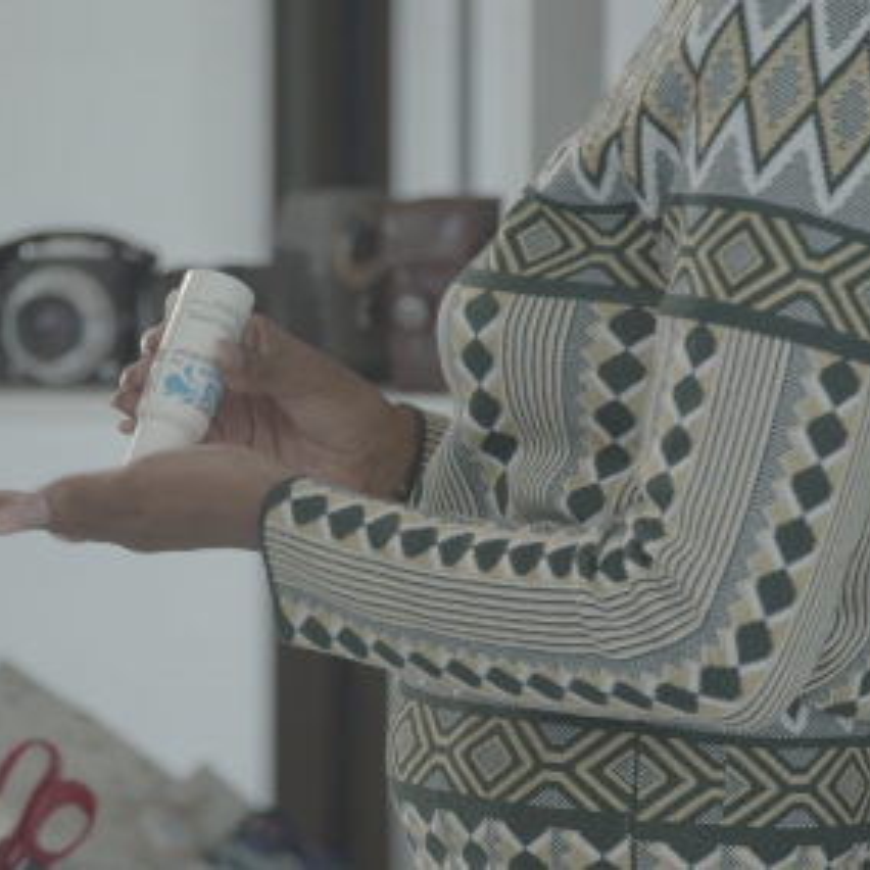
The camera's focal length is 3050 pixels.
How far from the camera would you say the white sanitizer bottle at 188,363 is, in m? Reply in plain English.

In camera coordinates, the white sanitizer bottle at 188,363 has a depth of 1.455 m.

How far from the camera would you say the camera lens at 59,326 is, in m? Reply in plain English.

In camera coordinates, the camera lens at 59,326 has a depth of 2.031 m.

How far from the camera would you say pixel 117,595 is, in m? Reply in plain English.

In camera coordinates, pixel 117,595 has a depth of 2.544 m.

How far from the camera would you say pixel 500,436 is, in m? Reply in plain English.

In camera coordinates, pixel 500,436 has a depth of 1.439 m.

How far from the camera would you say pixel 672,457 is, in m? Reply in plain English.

In camera coordinates, pixel 672,457 has a depth of 1.294 m.

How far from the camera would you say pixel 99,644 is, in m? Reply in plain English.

In camera coordinates, pixel 99,644 has a depth of 2.556 m.

